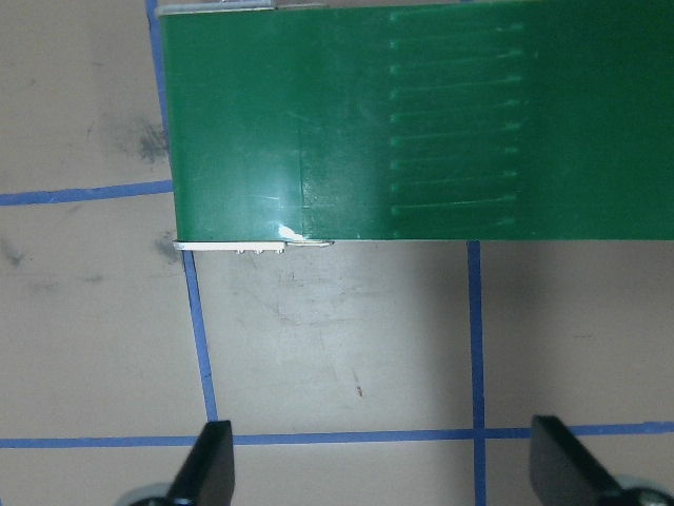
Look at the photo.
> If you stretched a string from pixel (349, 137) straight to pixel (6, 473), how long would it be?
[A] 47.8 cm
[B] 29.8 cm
[A]
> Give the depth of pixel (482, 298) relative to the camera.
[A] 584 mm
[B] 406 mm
[B]
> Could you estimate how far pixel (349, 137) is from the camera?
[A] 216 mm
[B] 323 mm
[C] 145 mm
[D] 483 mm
[B]
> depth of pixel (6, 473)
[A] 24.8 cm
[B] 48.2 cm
[B]
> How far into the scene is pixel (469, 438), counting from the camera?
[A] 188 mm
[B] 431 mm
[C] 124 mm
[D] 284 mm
[B]
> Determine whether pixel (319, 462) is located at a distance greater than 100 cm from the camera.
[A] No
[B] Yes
[A]
